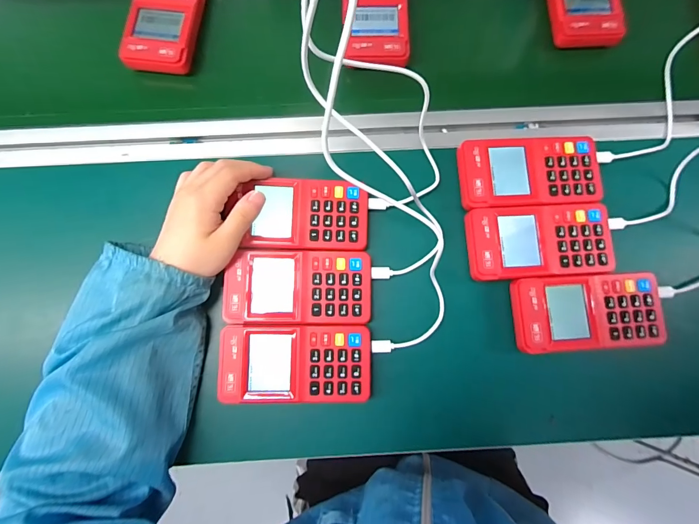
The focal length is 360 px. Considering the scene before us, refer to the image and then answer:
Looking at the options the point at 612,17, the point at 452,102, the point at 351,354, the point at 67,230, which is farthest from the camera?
the point at 452,102

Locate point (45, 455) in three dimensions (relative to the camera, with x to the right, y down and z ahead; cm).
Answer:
(-22.6, 14.4, 26.8)

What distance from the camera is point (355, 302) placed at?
0.34m

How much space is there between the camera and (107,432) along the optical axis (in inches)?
10.80

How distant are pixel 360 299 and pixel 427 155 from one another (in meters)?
0.16

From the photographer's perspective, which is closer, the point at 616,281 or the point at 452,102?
the point at 616,281

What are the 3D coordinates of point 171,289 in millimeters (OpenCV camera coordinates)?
(-150, 24, 303)

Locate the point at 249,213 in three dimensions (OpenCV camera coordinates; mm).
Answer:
(-86, -42, 309)

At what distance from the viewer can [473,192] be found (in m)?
0.35

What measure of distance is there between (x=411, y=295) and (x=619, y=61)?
781 mm

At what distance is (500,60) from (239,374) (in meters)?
1.00

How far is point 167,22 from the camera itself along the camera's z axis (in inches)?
15.18

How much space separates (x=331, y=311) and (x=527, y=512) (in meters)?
0.37

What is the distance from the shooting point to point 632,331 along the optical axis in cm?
33.6

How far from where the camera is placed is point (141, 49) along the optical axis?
0.38m

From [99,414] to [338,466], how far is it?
0.31 meters

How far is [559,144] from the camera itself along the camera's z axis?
1.175ft

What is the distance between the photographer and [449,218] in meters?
0.36

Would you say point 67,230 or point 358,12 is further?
point 67,230

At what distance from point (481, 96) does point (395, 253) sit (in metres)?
0.87

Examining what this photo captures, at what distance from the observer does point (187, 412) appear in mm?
324

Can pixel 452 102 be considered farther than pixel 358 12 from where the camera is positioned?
Yes

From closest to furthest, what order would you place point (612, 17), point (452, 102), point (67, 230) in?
point (612, 17) < point (67, 230) < point (452, 102)
